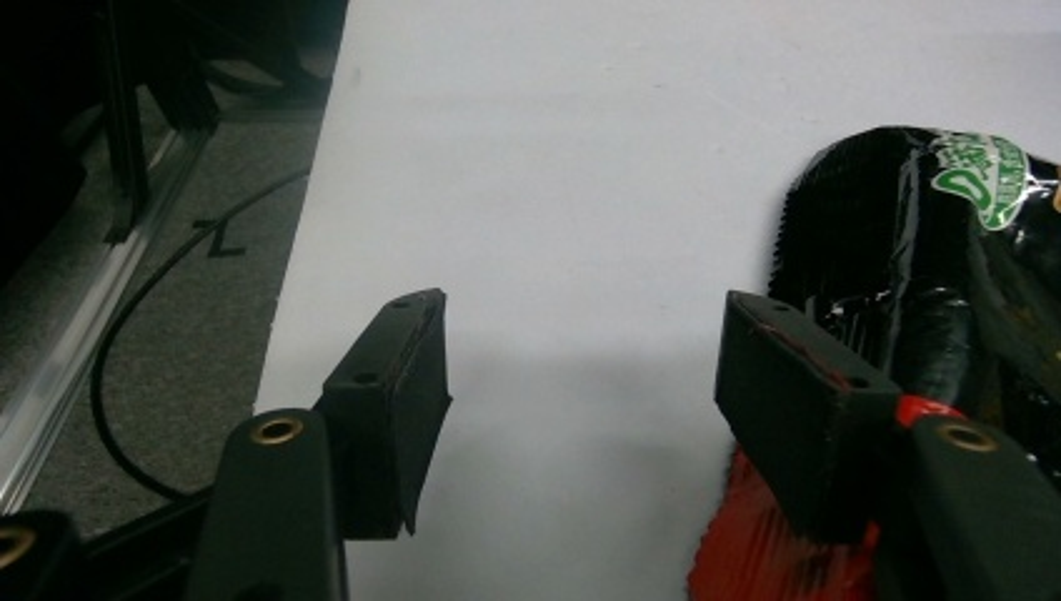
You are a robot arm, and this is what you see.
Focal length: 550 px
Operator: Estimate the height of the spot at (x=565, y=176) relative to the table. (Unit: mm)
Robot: 0 millimeters
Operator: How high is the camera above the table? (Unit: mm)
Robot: 113 millimeters
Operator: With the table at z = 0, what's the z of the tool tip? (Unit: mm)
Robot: 17 millimeters
